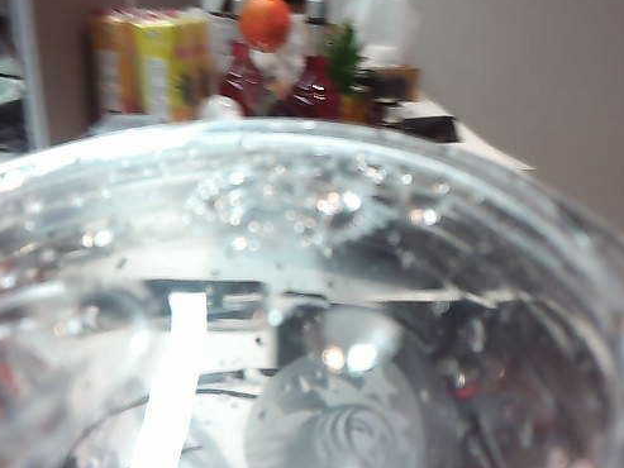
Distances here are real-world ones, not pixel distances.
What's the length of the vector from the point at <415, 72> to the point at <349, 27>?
0.7 meters

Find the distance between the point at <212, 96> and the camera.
0.9 meters

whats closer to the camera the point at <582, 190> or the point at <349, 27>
The point at <349, 27>

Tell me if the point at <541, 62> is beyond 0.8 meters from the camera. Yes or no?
Yes

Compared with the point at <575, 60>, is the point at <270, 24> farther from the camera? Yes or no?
No

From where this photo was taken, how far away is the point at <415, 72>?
1.5 meters

